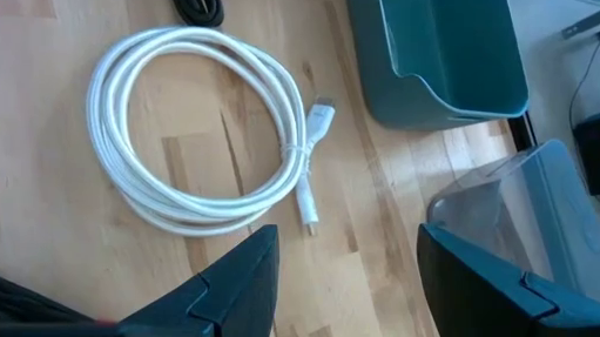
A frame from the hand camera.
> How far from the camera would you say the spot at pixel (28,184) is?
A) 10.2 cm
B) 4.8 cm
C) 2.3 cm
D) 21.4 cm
D
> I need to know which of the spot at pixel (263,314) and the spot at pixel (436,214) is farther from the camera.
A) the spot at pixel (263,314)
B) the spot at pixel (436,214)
B
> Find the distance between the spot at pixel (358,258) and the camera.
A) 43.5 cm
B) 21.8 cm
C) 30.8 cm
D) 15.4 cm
C
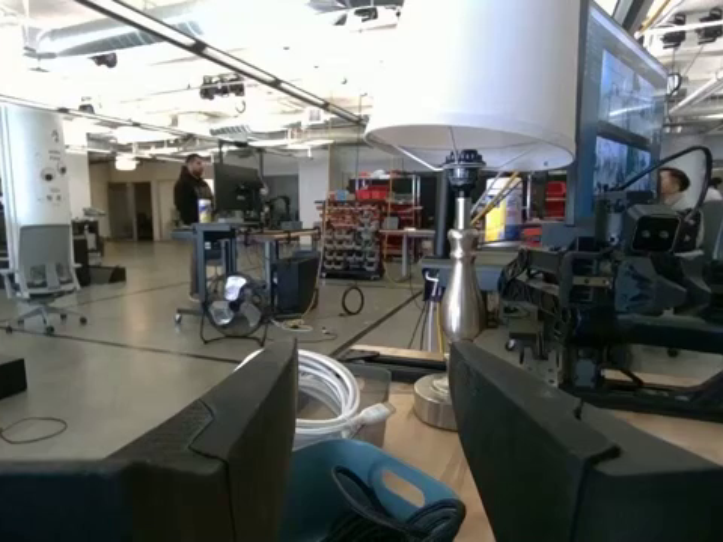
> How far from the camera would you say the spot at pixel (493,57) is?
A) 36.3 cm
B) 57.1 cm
B
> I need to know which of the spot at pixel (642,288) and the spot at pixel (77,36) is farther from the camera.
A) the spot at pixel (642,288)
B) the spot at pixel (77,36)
B
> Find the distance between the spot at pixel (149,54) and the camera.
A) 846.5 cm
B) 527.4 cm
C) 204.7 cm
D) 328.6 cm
B
